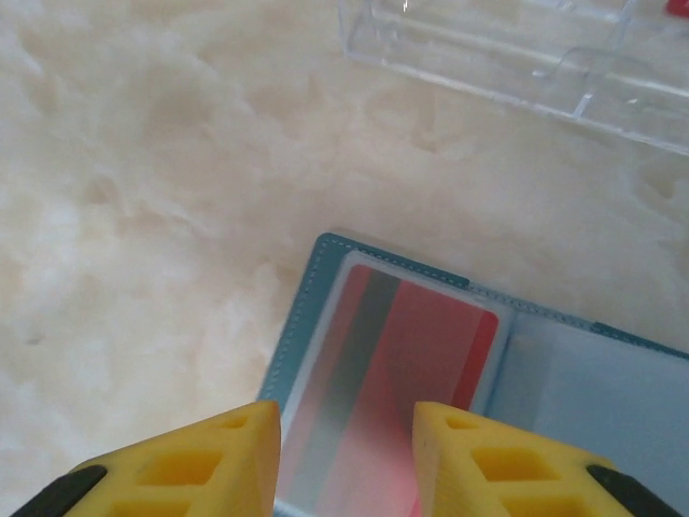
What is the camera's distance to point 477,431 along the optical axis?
7.5cm

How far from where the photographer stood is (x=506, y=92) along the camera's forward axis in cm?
16.9

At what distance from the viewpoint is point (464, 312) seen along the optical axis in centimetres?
14.6

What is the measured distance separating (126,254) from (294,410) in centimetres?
9.8

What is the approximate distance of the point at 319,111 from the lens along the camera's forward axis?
0.180m

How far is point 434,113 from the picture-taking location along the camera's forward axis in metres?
0.172

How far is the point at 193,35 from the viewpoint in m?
0.197

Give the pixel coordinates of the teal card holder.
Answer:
[580, 376]

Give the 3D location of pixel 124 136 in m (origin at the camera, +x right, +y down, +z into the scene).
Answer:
(-0.100, -0.058, 0.191)

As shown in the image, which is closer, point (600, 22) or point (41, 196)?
point (600, 22)

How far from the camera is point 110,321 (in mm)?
175

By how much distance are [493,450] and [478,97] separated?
0.144 m

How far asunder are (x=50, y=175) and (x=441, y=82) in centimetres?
18.0

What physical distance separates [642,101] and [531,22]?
0.054 meters

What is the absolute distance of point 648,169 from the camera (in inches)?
6.14

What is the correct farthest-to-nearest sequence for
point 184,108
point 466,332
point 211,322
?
point 184,108 → point 211,322 → point 466,332

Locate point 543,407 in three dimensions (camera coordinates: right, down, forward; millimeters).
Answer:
(63, 46, 134)

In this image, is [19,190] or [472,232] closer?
[472,232]
